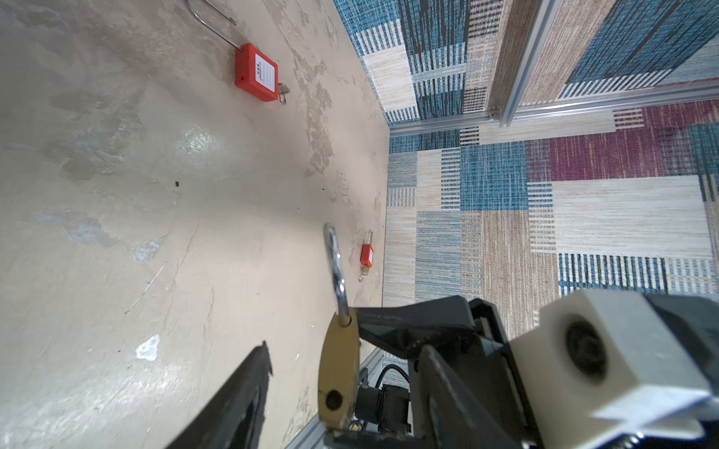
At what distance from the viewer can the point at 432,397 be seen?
0.267ft

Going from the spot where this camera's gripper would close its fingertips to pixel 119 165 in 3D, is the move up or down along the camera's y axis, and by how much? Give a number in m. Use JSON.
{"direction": "up", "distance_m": 0.084}

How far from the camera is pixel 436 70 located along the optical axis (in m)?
0.701

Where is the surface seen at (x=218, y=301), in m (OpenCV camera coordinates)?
(-0.125, 0.079, 0.249)

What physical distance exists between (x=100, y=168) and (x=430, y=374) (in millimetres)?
219

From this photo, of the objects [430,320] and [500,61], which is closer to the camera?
[430,320]

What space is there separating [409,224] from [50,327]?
2.864 feet

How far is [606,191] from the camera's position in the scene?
0.706m

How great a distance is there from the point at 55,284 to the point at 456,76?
0.855m

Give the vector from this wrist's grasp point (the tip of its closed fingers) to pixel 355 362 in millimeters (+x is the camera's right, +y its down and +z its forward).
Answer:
(6, 12, 23)

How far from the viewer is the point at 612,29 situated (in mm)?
535

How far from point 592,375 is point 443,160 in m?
0.894

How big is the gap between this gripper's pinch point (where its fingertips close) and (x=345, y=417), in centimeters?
2.9

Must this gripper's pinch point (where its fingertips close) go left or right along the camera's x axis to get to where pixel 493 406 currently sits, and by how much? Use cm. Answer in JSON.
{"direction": "right", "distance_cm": 7.6}

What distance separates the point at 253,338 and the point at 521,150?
0.915 metres

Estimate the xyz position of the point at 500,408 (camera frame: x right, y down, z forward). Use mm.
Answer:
(77, 89, 125)

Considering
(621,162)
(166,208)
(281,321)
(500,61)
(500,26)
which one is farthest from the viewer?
(621,162)

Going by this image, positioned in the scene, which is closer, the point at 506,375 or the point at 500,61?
the point at 506,375

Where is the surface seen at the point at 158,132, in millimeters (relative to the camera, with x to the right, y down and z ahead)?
(-146, -62, 197)

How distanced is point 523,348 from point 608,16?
728mm

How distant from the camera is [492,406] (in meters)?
0.127

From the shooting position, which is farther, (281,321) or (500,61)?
(500,61)

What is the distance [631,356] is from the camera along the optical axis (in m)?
0.077

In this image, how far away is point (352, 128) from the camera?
579 millimetres

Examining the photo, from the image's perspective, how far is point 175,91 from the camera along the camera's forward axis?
208 millimetres

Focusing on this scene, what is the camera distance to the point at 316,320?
432 mm

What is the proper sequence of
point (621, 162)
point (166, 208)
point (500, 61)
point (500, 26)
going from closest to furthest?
point (166, 208)
point (500, 26)
point (500, 61)
point (621, 162)
